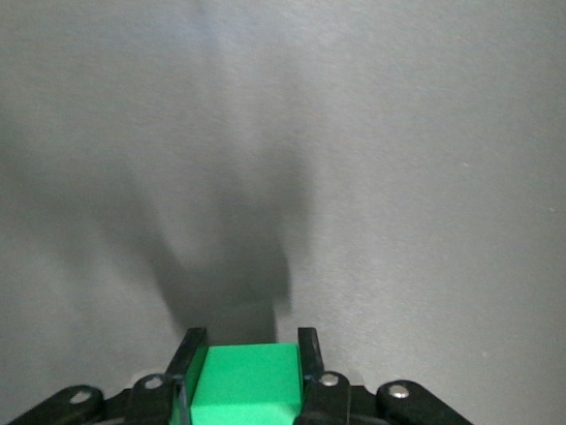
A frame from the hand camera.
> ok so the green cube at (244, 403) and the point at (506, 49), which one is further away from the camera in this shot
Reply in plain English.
The point at (506, 49), I'd say.
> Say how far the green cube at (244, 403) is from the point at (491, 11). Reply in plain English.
Just about 16.5 centimeters.
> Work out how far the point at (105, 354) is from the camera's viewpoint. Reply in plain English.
17.4 centimeters, roughly.
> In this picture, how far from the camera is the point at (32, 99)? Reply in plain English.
14.8 centimeters.
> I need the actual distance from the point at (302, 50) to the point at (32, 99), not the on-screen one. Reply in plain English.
My estimate is 10.3 centimeters.
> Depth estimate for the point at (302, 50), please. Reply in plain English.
Its depth is about 15.0 centimeters.
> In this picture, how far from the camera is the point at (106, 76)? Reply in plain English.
Maybe 14.8 centimeters.
